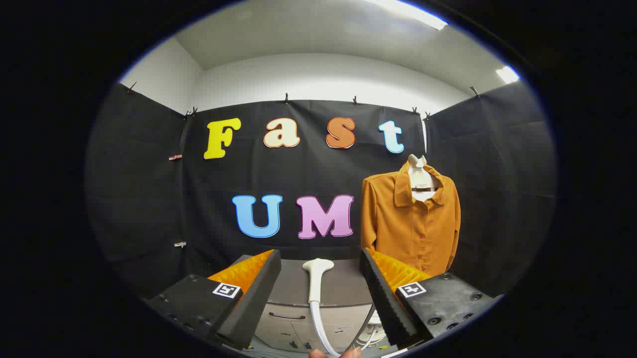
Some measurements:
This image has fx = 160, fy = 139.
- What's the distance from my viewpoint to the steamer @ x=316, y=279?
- 45.4 cm
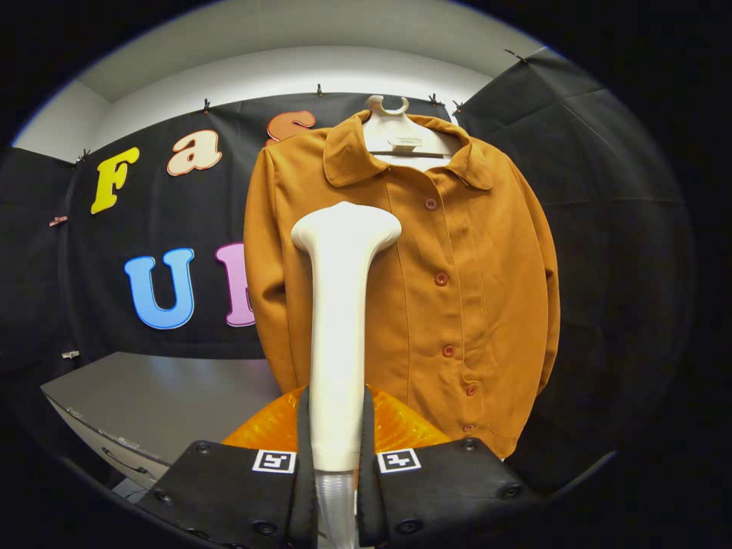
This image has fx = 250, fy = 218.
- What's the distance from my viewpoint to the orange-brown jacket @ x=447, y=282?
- 28.3 cm
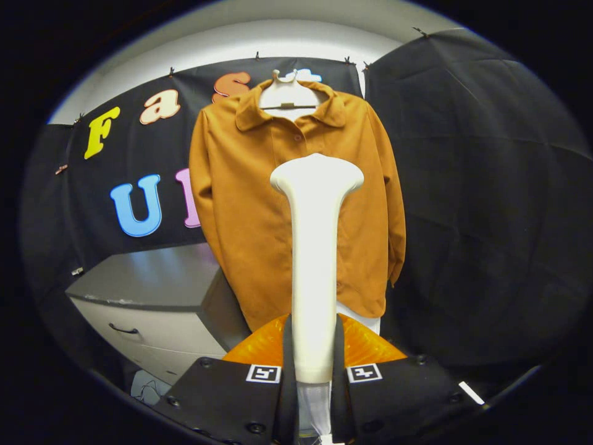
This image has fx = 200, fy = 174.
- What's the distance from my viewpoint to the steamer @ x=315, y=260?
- 12.4 cm
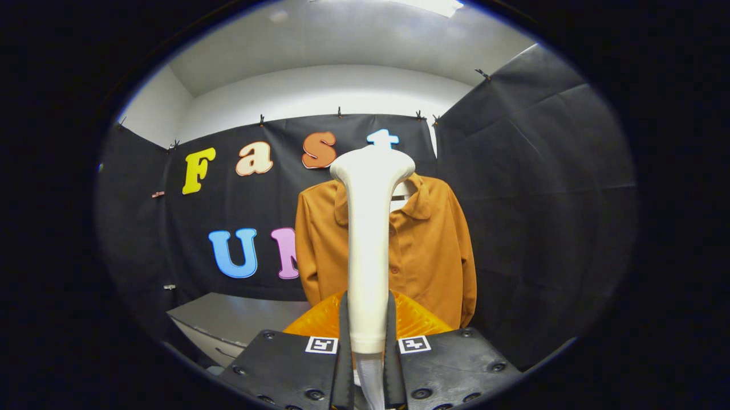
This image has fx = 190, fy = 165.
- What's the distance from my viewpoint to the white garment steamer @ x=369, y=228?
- 12.9 cm
